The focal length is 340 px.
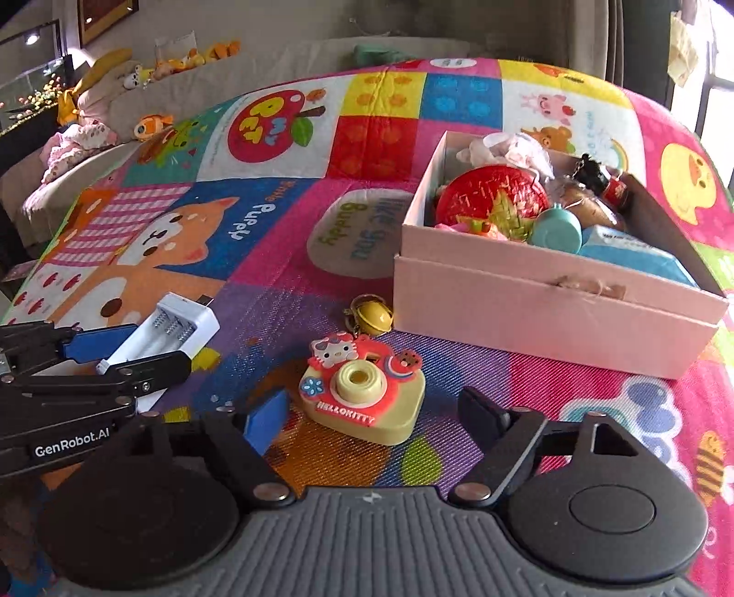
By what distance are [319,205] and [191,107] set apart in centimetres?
127.5

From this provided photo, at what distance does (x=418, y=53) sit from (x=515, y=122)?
0.718m

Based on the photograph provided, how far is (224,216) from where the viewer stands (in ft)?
1.025

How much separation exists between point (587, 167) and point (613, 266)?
0.174 meters

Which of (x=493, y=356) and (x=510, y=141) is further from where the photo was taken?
(x=510, y=141)

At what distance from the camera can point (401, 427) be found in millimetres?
137

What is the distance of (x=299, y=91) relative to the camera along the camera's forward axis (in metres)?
0.404

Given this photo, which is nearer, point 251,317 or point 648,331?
point 648,331

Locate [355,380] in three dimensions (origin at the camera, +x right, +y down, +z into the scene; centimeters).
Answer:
(-0.8, 3.0, 14.7)

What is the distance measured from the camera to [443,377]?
175 mm

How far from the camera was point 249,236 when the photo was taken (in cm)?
28.1

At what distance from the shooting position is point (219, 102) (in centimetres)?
104.7

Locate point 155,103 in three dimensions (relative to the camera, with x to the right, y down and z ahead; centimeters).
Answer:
(-99.6, -95.1, 111.5)

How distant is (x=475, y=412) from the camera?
0.114 meters

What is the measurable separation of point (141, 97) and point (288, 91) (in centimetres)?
140.6

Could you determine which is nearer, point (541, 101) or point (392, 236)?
point (392, 236)

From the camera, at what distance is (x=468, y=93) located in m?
0.352
